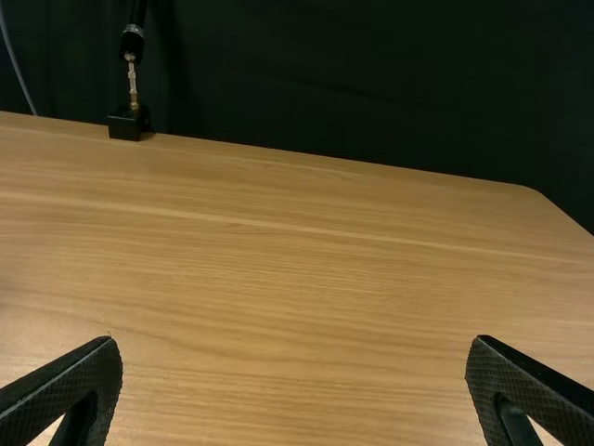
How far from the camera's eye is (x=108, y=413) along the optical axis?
3.52 inches

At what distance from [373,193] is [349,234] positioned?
12.8cm

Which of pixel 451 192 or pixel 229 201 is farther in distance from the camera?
pixel 451 192

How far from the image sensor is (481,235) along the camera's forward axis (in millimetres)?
467

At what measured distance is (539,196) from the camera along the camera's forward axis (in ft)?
2.00

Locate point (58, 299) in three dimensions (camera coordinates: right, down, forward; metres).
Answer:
(-0.184, 0.060, 0.283)

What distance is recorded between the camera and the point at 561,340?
0.33 meters

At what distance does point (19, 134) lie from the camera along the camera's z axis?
517 millimetres

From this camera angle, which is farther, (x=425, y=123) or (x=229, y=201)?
(x=425, y=123)

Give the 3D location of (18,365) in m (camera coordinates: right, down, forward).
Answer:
(-0.179, 0.093, 0.234)

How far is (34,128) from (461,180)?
0.69 metres

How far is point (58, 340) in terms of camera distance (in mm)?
253

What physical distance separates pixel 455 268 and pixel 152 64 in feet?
1.93

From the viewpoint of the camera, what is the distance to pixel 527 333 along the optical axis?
32.9 centimetres

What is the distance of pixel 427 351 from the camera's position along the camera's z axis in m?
0.29

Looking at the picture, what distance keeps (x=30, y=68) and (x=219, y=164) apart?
41.6 centimetres

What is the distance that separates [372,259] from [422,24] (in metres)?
0.43

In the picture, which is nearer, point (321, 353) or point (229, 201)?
point (321, 353)

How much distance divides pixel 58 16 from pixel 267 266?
1.880 feet

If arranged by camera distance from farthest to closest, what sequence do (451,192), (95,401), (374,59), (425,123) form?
(425,123), (374,59), (451,192), (95,401)

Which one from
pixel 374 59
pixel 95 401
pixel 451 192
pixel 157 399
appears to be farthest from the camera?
pixel 374 59

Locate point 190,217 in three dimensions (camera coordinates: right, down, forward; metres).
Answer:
(-0.113, -0.008, 0.405)

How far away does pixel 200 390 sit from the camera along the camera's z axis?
0.782ft
